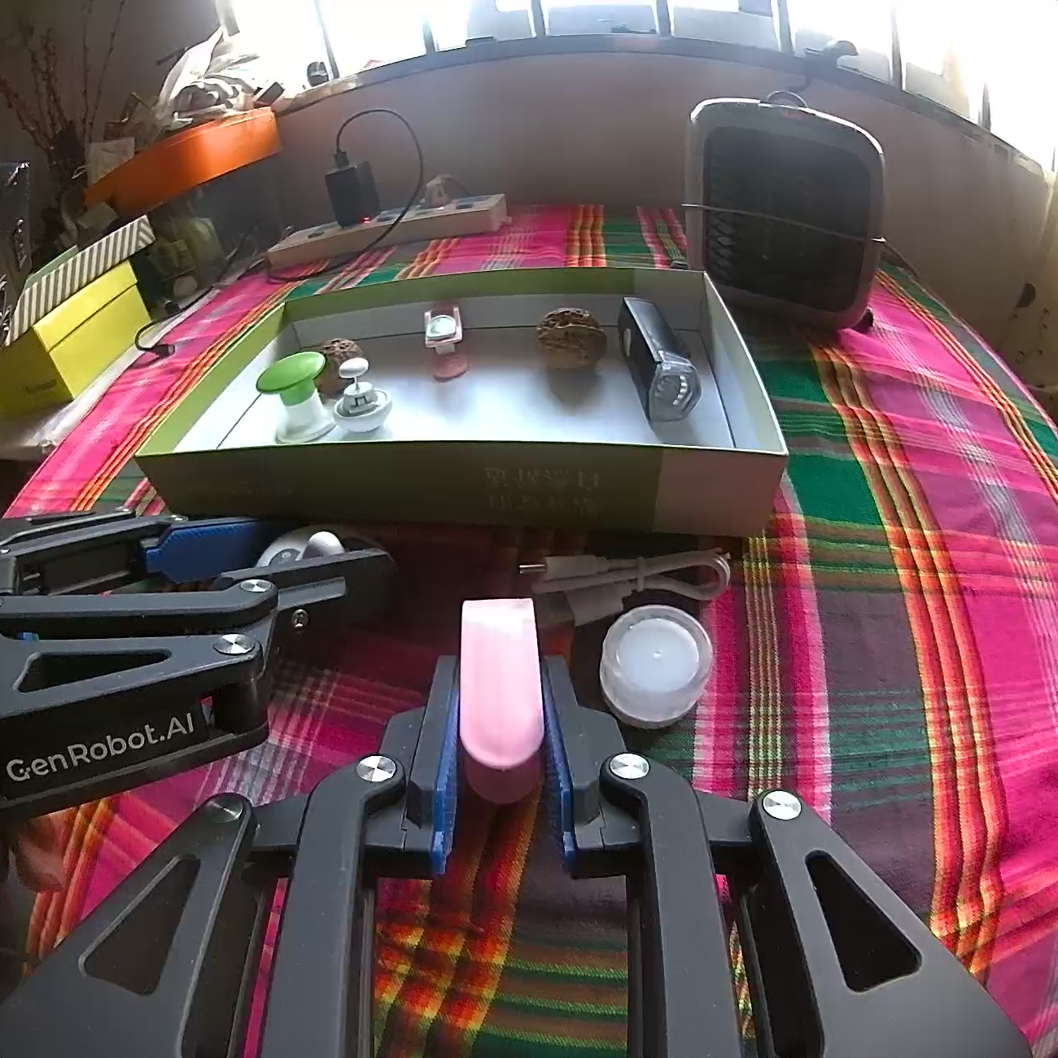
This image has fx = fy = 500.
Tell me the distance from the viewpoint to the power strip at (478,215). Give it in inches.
Estimated at 15.5 inches.

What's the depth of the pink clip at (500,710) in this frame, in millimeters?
Roughly 101 millimeters.

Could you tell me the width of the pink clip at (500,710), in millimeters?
Looks like 17 millimeters.

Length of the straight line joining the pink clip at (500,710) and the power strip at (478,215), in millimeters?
450 millimeters or so.

